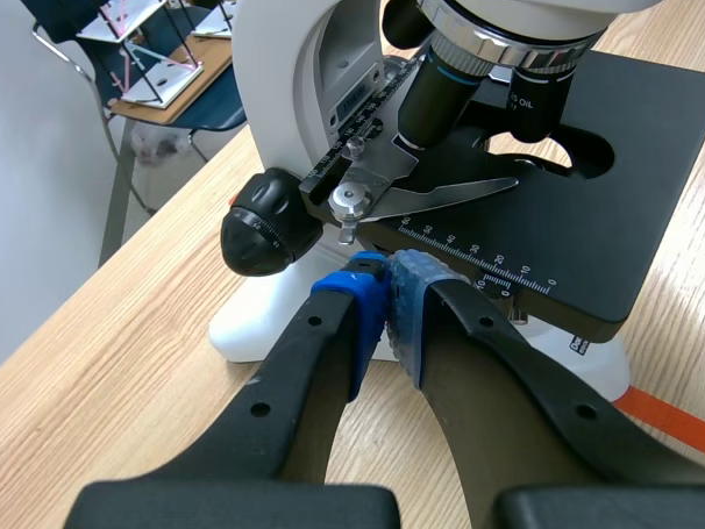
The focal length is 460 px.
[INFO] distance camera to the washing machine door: Washing machine door not found
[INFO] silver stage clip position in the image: (438,199)
